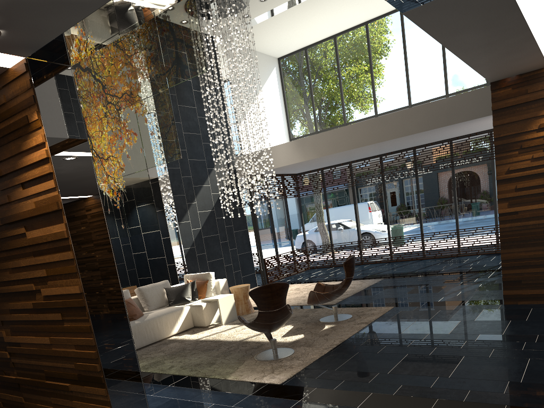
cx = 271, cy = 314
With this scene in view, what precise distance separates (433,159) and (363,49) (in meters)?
3.29

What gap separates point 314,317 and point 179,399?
10.4 ft

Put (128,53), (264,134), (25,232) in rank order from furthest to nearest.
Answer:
(264,134) > (128,53) > (25,232)

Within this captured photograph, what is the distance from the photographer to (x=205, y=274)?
829 cm

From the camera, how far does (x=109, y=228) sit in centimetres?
473

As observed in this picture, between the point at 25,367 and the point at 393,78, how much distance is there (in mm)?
10821

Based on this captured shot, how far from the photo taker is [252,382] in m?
4.72

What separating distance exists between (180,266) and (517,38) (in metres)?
7.11

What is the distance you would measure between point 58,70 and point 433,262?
972 cm

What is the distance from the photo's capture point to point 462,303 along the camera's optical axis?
6590 mm

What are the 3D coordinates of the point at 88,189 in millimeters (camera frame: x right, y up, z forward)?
(-1267, 863, 3170)

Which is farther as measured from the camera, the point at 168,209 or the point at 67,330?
the point at 168,209

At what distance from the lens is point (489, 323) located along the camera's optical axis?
542cm

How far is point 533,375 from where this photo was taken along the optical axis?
3.79m

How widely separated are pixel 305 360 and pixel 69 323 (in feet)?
8.59

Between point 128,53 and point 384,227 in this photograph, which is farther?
point 384,227

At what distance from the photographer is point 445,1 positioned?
3016 mm

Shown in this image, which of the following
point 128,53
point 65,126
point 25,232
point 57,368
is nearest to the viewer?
point 65,126

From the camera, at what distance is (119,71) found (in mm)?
4098

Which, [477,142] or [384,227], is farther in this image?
[384,227]

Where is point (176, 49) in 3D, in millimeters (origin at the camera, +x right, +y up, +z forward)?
(-771, 2130, 3683)

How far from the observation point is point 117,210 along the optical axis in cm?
459

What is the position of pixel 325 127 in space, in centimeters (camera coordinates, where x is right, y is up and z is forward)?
(147, 508, 1246)
